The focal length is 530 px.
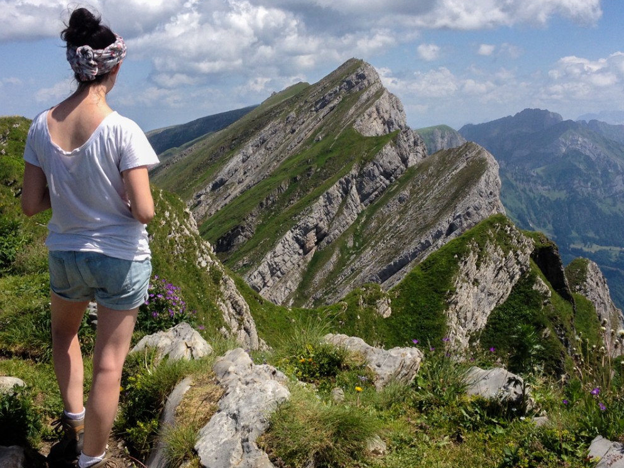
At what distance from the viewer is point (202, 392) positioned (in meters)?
5.89

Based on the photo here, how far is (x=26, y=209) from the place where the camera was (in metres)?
4.64

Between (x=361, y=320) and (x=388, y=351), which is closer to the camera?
(x=388, y=351)

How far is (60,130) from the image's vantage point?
4122 mm

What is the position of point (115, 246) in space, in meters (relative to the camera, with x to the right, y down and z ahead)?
(-1.55, 0.10, 4.20)

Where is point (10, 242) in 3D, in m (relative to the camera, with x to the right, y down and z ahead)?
(-6.54, 0.18, 11.56)

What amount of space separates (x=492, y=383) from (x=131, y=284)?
15.6 ft

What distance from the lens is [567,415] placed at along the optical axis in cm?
579

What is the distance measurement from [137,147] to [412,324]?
5886 centimetres

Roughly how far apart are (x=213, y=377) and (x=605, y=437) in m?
4.19

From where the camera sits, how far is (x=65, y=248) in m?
4.20

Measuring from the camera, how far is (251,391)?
5638 millimetres

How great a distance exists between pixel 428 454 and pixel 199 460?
2.35 meters

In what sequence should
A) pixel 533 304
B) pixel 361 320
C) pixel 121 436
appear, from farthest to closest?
pixel 533 304
pixel 361 320
pixel 121 436

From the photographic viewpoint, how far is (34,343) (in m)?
7.79

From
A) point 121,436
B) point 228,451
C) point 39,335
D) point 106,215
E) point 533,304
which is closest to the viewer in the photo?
point 106,215

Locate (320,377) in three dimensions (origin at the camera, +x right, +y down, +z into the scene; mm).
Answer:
(115, 1985, 7322)

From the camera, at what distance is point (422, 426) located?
20.2ft

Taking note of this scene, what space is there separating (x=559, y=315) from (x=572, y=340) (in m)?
6.02

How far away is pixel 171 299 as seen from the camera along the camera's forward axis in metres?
9.50

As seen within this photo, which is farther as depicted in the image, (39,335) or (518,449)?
(39,335)

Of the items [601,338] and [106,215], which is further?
[601,338]

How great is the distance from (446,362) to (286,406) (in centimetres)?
303
